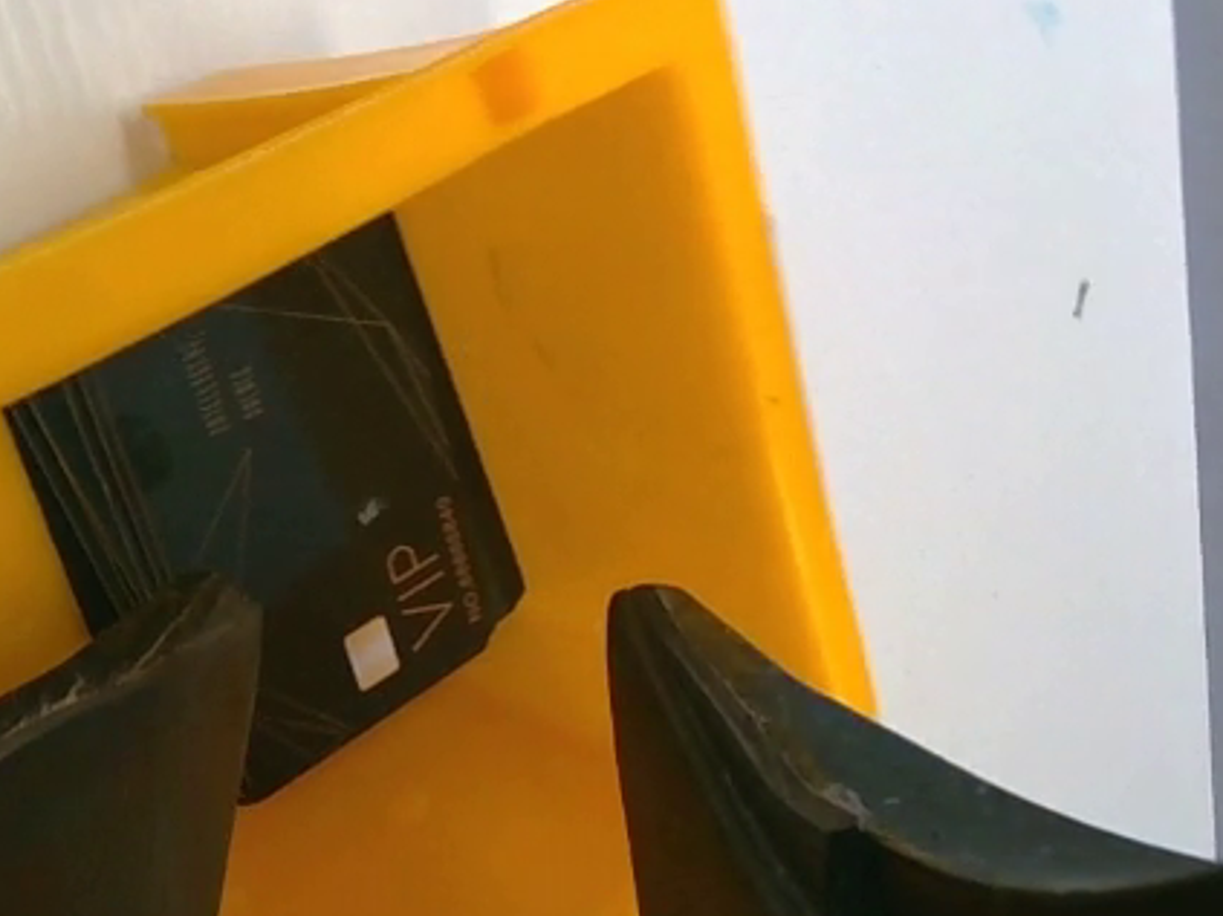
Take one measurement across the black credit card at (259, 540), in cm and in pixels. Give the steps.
Physical size ~ 7.0 cm
Endpoints: (95, 626), (470, 432)
Size in the image = sqrt((470 - 95)**2 + (626 - 432)**2) = 422 px
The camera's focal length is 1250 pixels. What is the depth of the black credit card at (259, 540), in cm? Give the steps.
Distance = focal length * physical size / size in the image = 1250 * 7.0 / 422 = 20.7 cm
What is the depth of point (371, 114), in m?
0.123
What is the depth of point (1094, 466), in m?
0.394
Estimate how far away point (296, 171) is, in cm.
11.9
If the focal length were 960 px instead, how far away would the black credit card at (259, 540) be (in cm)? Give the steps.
Distance = focal length * physical size / size in the image = 960 * 7.0 / 422 = 15.9 cm
